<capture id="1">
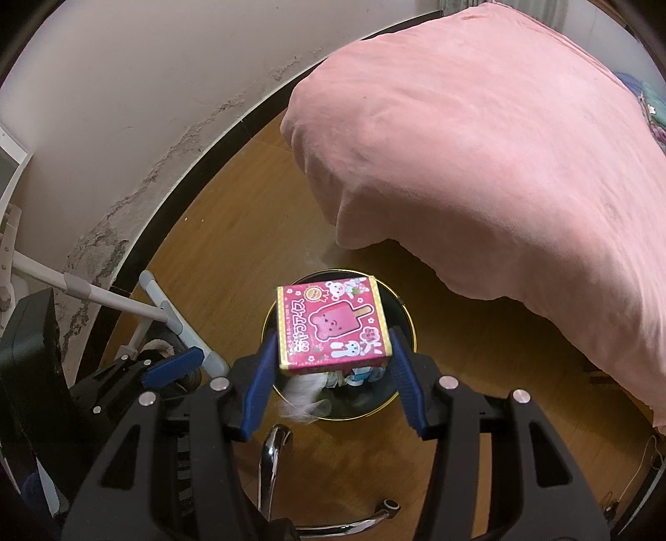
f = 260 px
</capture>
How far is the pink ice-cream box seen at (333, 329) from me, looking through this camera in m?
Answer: 0.112 m
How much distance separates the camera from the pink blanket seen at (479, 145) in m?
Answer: 0.240 m
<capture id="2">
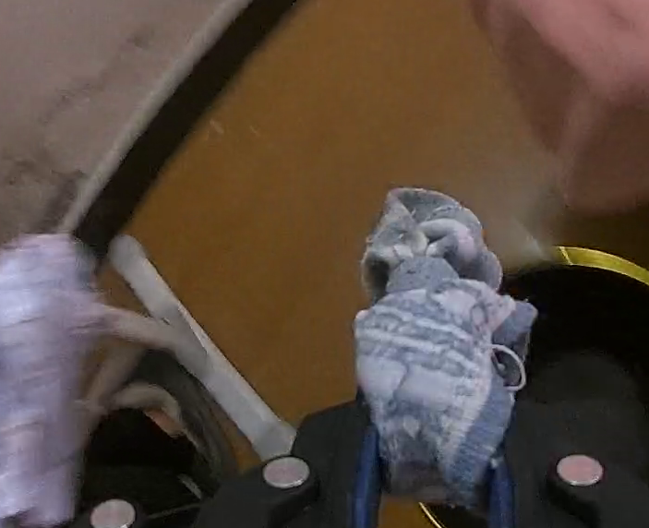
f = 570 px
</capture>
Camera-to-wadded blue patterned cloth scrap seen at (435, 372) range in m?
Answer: 0.095 m
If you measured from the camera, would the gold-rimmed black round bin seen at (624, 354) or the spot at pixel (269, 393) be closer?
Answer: the gold-rimmed black round bin seen at (624, 354)
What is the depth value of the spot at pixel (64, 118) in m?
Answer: 0.812 m
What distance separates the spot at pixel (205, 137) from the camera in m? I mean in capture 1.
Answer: 0.737 m
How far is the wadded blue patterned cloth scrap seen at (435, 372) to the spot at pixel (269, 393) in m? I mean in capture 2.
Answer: 0.685 m
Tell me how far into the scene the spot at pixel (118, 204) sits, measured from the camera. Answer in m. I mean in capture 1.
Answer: 0.582 m
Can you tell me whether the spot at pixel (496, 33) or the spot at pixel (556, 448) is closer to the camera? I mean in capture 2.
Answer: the spot at pixel (556, 448)
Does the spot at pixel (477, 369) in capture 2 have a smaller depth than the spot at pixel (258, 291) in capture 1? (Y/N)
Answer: Y
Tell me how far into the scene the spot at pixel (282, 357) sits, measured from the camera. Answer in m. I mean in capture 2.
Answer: 0.758 m
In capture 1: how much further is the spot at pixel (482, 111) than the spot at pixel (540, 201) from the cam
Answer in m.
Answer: 0.067 m
